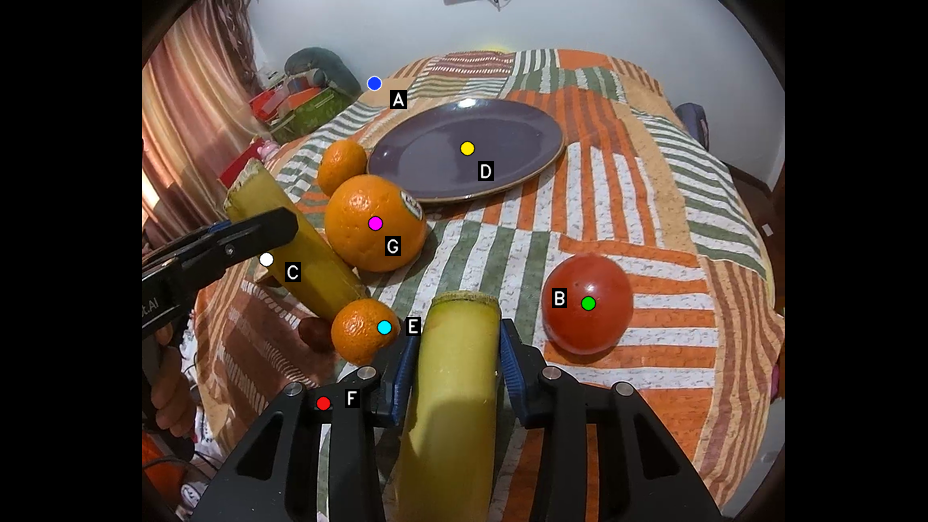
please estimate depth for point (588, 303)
95 millimetres, roughly.

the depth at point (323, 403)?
63 millimetres.

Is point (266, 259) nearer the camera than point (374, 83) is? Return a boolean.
true

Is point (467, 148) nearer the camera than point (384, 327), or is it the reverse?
It looks like point (384, 327) is nearer.

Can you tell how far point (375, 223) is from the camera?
129 millimetres.

